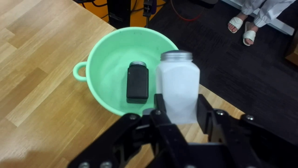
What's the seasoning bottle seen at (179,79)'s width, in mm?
about 40 millimetres
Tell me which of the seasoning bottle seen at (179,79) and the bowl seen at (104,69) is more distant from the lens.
the bowl
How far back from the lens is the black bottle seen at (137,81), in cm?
about 27.6 centimetres
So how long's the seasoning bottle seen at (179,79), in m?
about 0.070 metres
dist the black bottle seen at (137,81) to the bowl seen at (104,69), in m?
about 0.076 metres
